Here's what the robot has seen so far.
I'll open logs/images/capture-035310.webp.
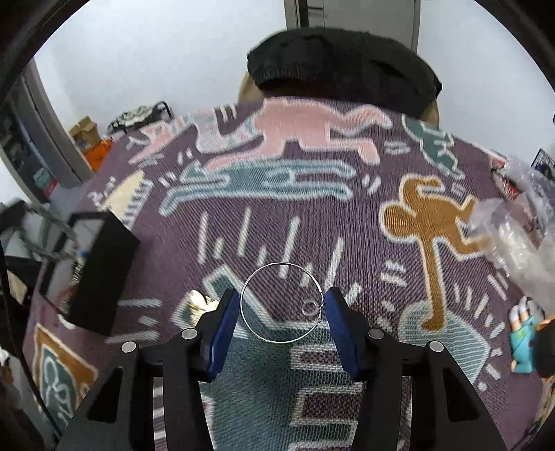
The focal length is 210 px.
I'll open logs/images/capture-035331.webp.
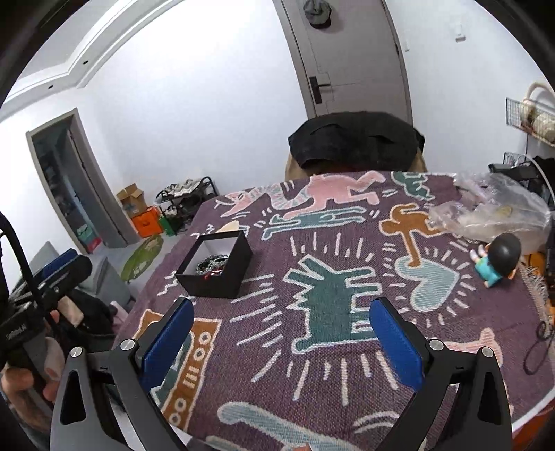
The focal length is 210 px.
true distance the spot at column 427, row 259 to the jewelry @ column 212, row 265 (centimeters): 38.7
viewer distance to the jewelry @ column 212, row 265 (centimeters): 38.8
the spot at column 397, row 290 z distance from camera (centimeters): 27.6
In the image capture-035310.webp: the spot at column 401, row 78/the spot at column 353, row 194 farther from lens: spot at column 401, row 78
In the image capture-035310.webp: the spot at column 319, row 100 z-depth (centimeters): 27.6
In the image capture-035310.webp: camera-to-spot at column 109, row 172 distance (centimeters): 30.7
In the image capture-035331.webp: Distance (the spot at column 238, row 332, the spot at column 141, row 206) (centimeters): 257.6
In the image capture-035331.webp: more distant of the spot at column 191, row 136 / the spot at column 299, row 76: spot at column 191, row 136
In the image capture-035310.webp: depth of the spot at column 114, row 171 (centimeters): 30.8
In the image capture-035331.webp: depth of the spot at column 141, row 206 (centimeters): 219.6
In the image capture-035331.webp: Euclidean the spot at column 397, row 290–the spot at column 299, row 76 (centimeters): 167.1
